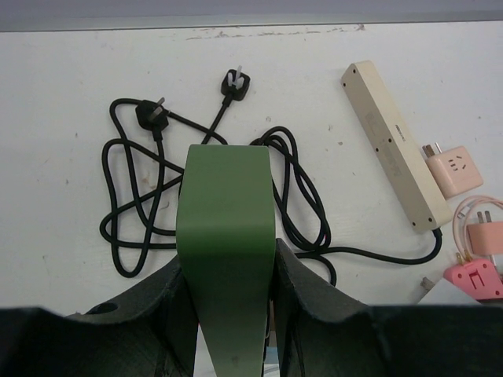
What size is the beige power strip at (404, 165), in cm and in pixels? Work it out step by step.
True size ~ 24.4 cm
Edge pixels: (352, 63), (436, 227)
Size in the image = sqrt((436 - 352)**2 + (227 - 63)**2) = 184 px
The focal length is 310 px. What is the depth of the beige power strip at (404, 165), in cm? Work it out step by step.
Depth = focal length * true size / size in the image = 310 * 24.4 / 184 = 41.1 cm
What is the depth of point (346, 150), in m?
0.435
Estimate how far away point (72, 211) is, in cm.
36.1
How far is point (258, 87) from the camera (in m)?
0.442
